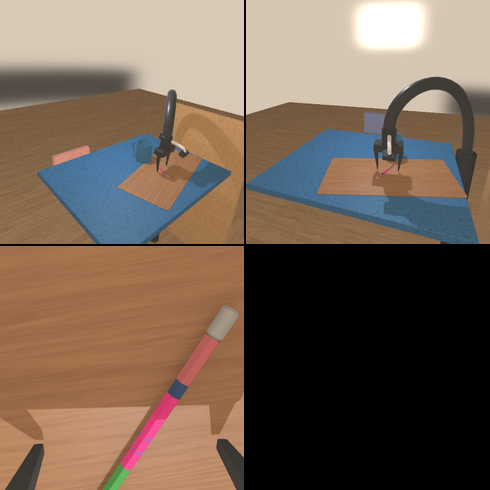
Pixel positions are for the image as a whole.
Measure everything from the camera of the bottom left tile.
the pencil at pixel <175, 393> camera distance (inches):
5
the spot at <203, 480> depth (inches):
6
spatial distance the spot at <201, 251> to the pencil at pixel <175, 393> (inches):
2
lens-to-spot at <110, 453> distance (inches):
6
spatial distance the spot at <110, 453> to the spot at <203, 480> (inches):
2
depth at the spot at <40, 413> (inches):
6
